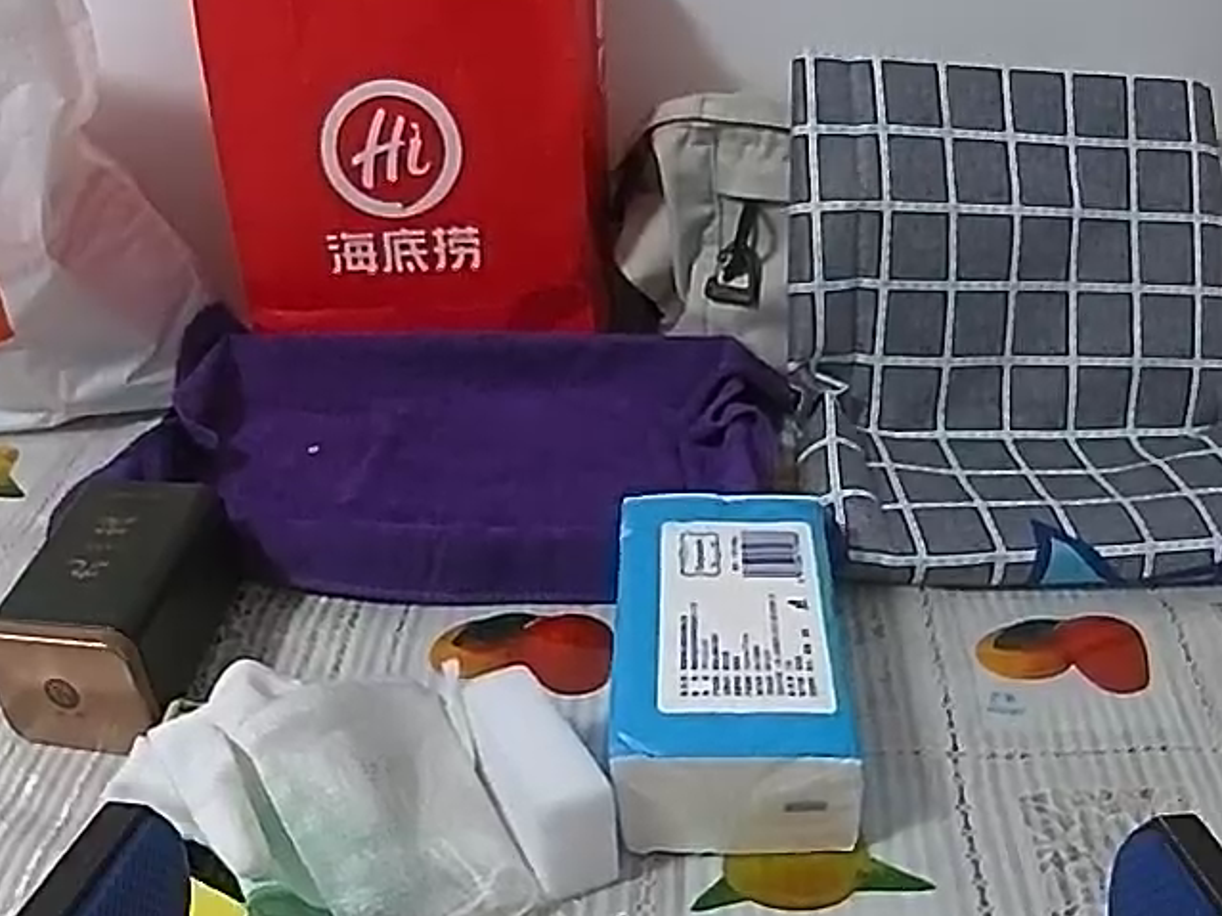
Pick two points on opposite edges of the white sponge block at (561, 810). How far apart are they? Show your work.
Physical size: about 9.1 cm
Edge pixels: (492, 671), (599, 887)
Apparent size = sqrt((599 - 492)^2 + (887 - 671)^2) = 241 px
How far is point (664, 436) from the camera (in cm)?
66.4
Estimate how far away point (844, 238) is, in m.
0.62
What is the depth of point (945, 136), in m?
0.62
